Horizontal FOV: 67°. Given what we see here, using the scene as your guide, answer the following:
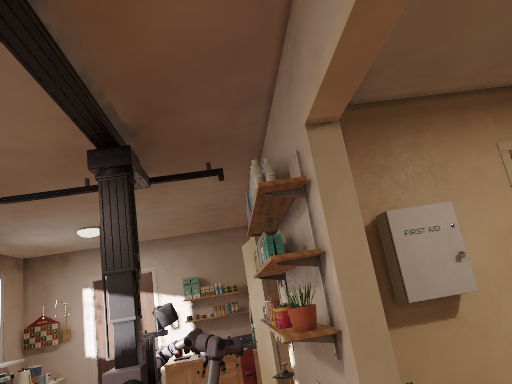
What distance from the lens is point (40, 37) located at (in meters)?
1.20

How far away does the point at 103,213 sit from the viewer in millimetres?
1983

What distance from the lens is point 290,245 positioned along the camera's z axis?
216.8 centimetres

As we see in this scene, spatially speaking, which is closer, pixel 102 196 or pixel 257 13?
pixel 257 13

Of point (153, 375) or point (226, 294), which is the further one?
point (226, 294)

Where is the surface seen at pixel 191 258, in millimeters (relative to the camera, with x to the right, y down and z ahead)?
(-900, 928, 5413)

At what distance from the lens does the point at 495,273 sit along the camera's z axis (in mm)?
2072

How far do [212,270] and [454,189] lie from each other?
379.8 centimetres

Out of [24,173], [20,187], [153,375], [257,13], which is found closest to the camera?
[257,13]

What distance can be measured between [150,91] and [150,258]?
3953mm

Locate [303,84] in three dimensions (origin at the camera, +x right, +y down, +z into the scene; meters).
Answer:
(0.172, -0.388, 1.401)

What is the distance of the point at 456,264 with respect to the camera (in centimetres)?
191.8

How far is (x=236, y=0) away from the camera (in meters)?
1.35

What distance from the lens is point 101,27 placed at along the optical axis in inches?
53.84

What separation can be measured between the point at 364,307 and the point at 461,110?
162.2 cm

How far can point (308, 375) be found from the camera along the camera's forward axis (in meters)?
2.18

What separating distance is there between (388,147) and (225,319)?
148.40 inches

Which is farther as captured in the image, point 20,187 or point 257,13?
point 20,187

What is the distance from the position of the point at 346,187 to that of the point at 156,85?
989 mm

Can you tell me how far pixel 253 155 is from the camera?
285.4 cm

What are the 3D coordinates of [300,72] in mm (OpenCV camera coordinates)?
(163, -438, 1420)

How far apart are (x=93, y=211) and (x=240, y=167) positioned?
153.3cm

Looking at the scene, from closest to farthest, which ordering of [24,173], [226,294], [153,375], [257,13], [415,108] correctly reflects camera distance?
1. [257,13]
2. [153,375]
3. [415,108]
4. [24,173]
5. [226,294]
